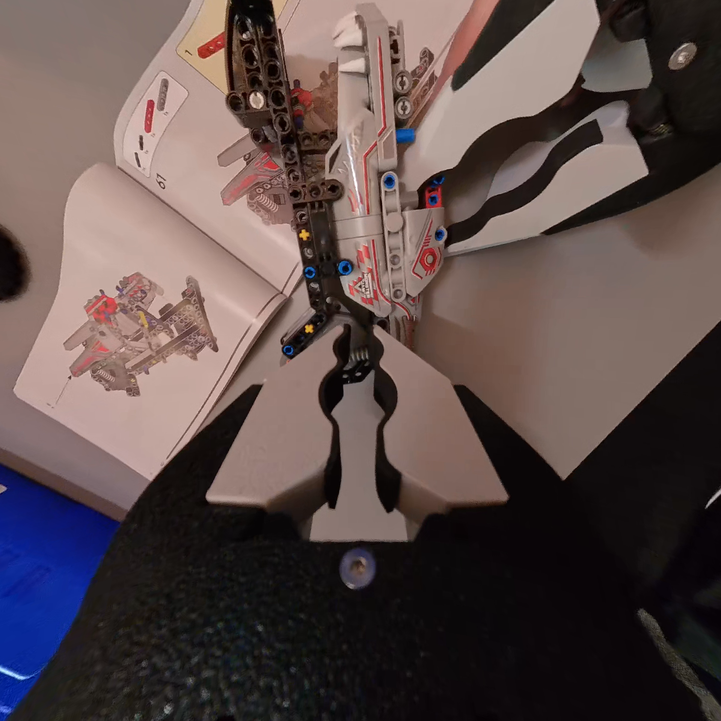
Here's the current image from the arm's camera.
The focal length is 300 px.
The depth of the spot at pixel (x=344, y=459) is 9.4 in.
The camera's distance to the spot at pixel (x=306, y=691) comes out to 1.5 in.
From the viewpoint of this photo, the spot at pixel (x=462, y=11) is 6.1 in away.
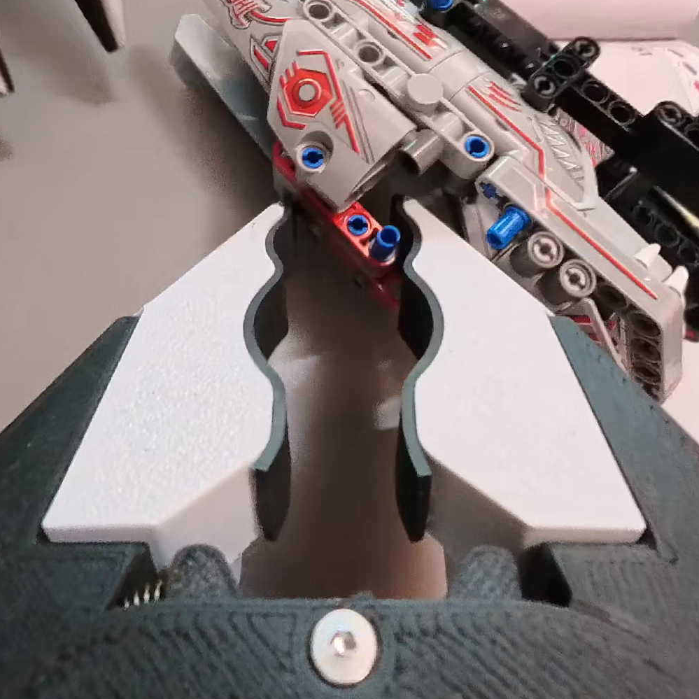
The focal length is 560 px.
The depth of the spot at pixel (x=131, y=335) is 3.5 in.
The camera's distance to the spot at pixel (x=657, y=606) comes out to 2.4 in.
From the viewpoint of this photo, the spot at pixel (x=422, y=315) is 3.9 in away.
